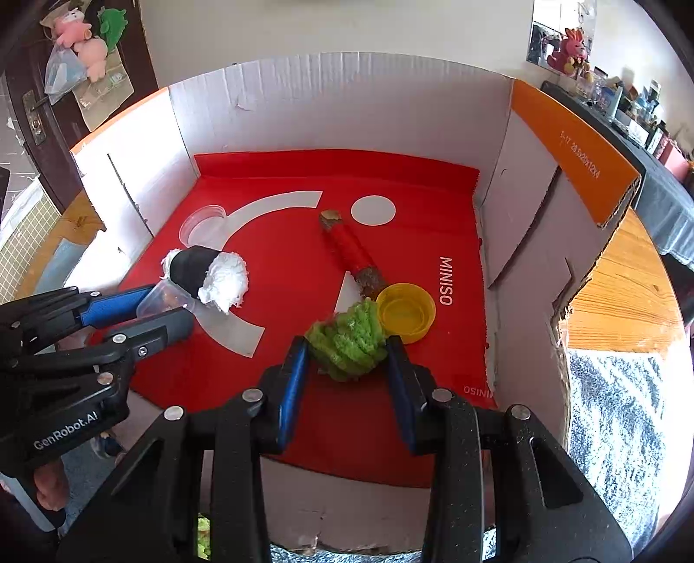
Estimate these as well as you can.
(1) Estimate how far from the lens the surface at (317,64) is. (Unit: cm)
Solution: Approximately 14.3 cm
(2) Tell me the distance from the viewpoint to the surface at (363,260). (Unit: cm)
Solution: Approximately 15.1 cm
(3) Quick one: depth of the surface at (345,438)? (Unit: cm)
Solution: Approximately 10.2 cm
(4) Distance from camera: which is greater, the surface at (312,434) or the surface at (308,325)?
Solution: The surface at (308,325)
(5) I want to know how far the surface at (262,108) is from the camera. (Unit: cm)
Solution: Approximately 17.5 cm
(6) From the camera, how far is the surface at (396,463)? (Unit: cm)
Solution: Approximately 9.3 cm
